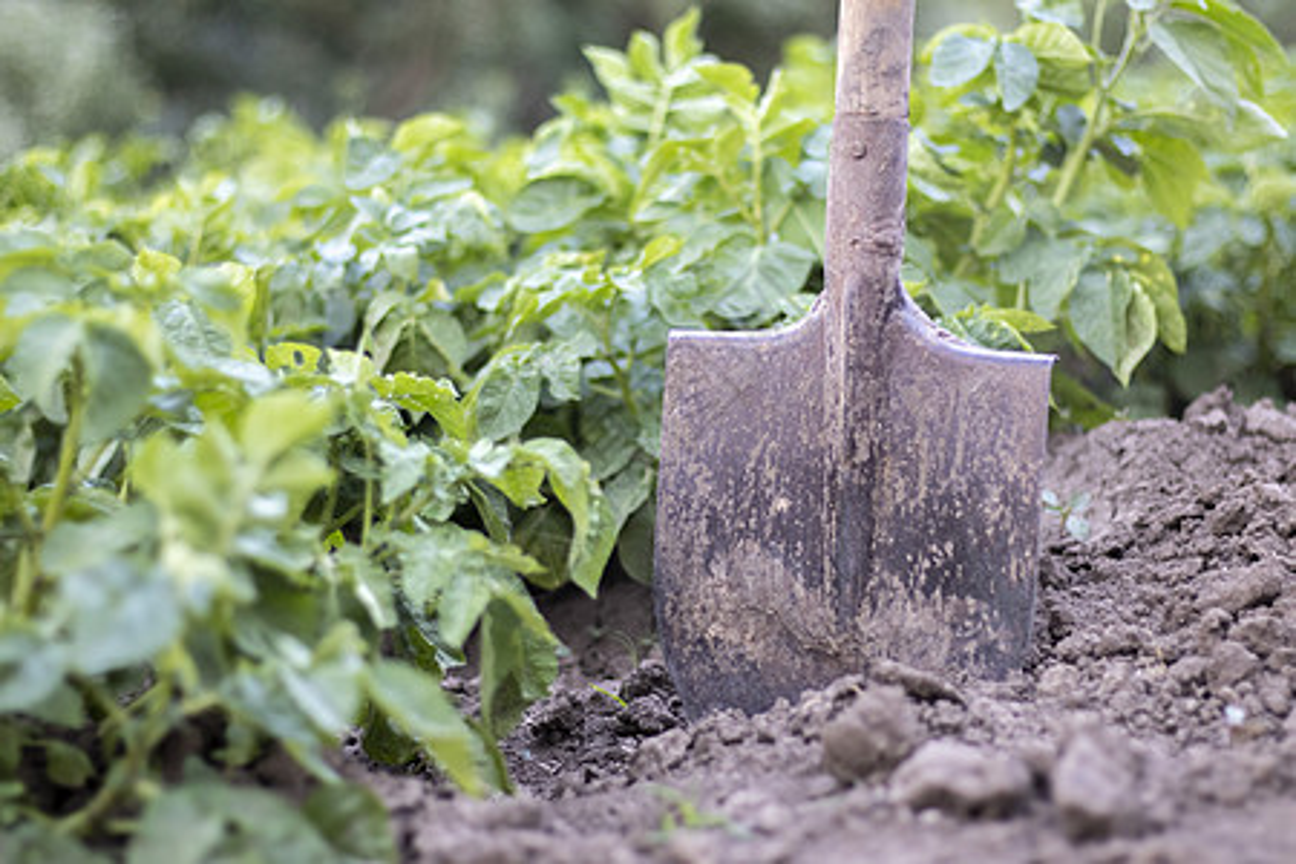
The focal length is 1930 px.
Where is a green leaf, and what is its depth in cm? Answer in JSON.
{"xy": [580, 511], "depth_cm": 95.0}
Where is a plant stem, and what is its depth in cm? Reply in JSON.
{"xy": [1098, 113], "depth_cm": 129.8}
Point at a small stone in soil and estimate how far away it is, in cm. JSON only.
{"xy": [963, 781], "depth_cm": 84.9}
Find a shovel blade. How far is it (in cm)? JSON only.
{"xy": [845, 511], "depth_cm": 107.0}
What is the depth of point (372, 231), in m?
1.29
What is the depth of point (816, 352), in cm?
109.6
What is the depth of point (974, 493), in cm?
105.8
